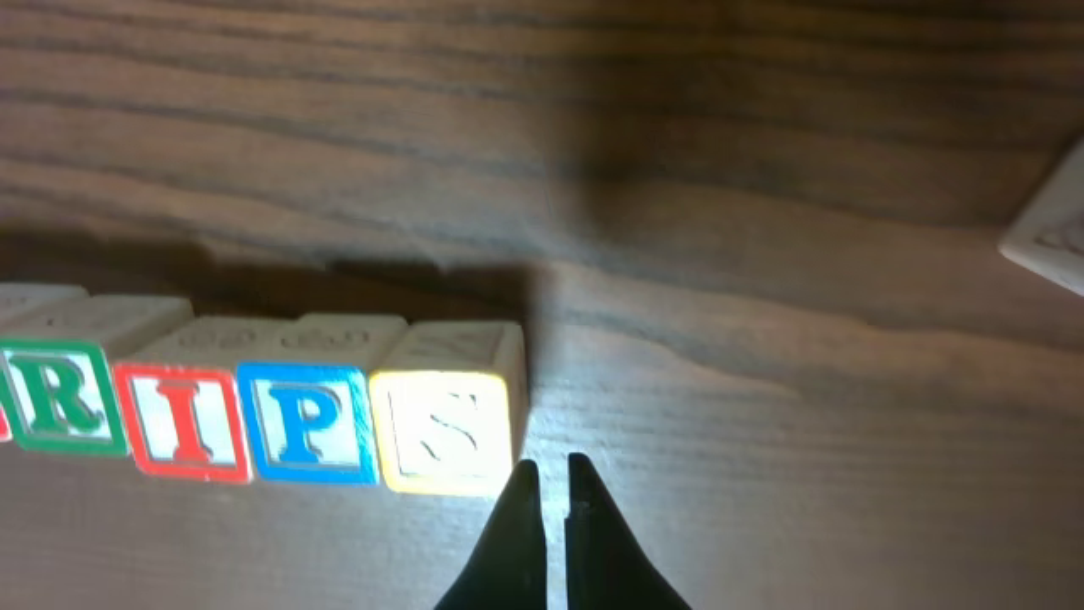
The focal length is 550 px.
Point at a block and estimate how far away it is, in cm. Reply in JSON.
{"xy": [449, 380], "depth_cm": 11.6}
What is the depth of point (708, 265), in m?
0.132
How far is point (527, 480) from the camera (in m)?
0.084
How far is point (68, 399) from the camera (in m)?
0.128
